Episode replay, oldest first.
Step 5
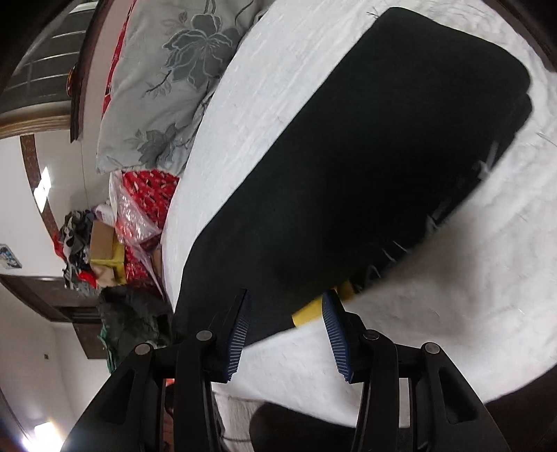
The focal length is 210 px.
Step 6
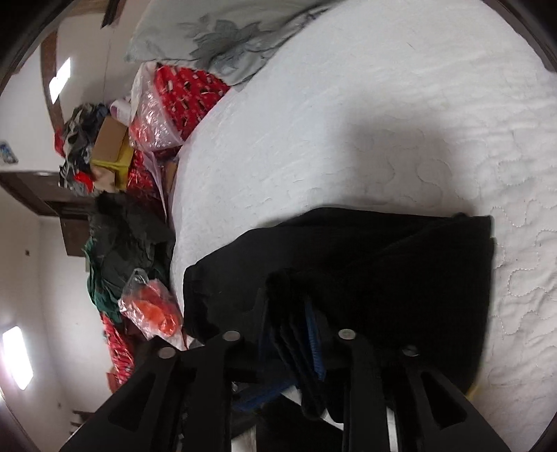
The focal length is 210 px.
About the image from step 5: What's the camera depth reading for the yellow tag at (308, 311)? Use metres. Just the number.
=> 0.150
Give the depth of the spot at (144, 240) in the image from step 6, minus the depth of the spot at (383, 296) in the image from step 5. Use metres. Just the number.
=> 0.445
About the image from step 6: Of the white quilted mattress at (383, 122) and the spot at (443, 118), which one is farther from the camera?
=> white quilted mattress at (383, 122)
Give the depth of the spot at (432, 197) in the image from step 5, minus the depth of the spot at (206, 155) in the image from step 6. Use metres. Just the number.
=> -0.329
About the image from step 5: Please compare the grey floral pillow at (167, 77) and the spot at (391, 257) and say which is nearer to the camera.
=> spot at (391, 257)
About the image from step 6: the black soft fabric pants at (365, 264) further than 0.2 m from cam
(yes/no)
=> No.
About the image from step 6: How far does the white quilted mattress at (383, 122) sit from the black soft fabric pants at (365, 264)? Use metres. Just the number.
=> 0.106
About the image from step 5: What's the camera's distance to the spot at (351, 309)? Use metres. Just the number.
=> 0.126
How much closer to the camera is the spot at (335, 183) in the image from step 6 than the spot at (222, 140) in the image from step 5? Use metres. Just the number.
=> 0.102
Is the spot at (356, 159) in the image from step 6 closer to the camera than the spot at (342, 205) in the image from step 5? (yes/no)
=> No.
